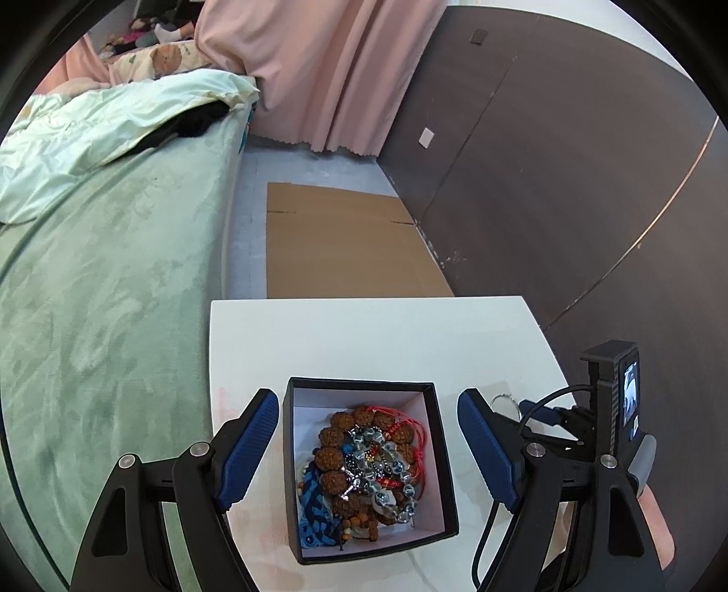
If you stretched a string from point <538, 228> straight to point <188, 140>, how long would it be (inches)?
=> 36.9
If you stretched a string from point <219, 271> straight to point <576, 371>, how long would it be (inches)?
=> 33.1
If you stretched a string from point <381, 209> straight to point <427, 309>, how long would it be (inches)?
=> 42.1
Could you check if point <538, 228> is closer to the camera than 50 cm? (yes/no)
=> No
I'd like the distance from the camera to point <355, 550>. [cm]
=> 12.6
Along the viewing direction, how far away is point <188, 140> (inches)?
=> 16.0
